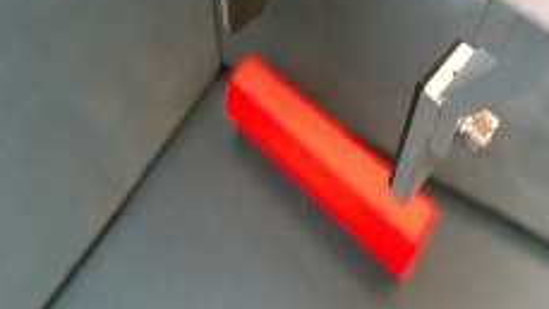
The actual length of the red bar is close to 15.1 centimeters.
